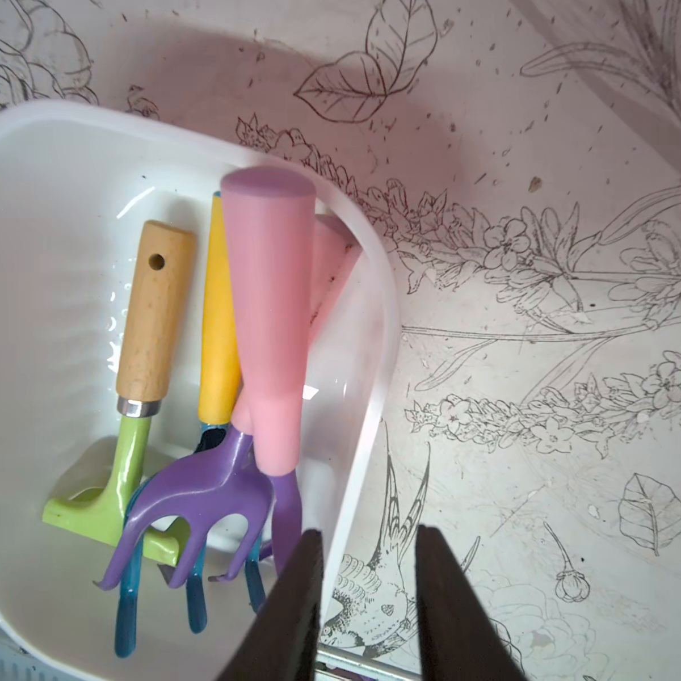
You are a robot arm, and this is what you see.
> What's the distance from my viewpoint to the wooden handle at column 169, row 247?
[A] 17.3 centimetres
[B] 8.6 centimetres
A
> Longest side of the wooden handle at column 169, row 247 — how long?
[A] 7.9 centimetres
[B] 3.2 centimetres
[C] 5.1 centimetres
A
